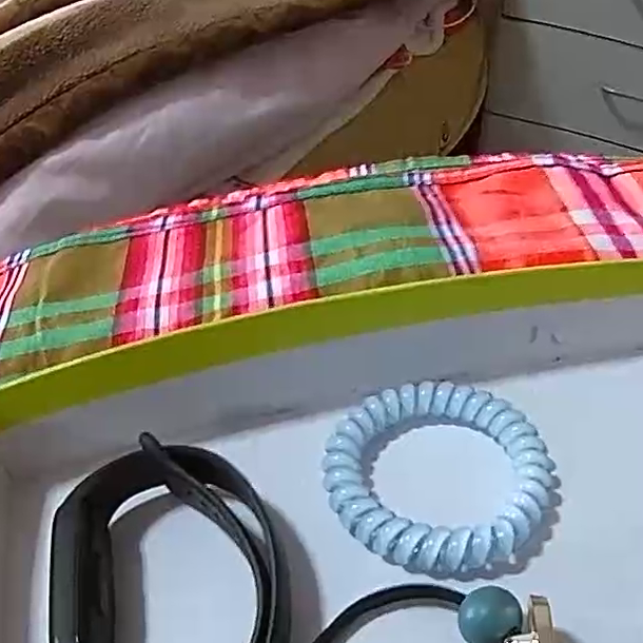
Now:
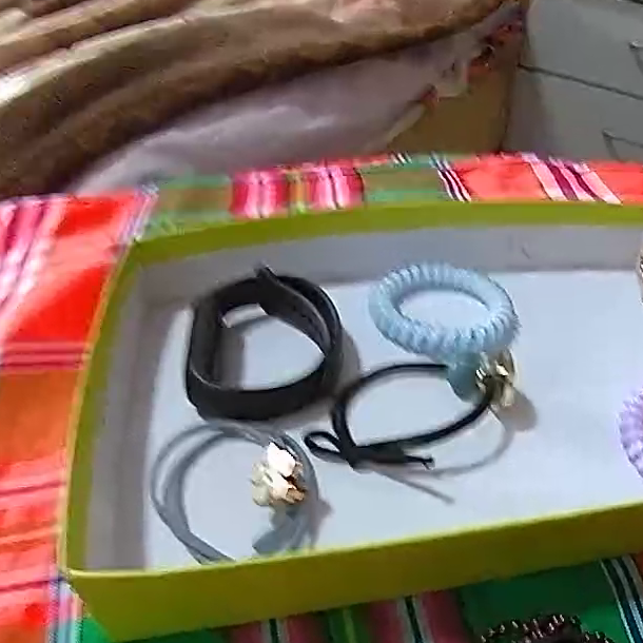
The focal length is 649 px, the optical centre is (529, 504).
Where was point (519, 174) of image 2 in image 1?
[529, 187]
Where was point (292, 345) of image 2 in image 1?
[212, 560]
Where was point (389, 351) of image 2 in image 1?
[364, 566]
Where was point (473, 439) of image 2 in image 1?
out of view
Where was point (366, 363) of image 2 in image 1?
[330, 598]
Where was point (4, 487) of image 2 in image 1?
out of view
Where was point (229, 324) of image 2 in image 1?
[120, 525]
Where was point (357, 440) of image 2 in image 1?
out of view
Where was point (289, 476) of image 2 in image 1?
out of view
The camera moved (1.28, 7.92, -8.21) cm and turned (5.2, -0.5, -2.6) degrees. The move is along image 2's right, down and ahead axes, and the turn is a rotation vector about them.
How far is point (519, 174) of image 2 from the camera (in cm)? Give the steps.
Match in image 1: (529, 187)
Lens distortion: too large to triangulate
Estimated depth ≈ 32.0 cm
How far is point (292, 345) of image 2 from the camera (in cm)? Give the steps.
Match in image 1: (212, 560)
Lens distortion: too large to triangulate
Estimated depth ≈ 21.7 cm
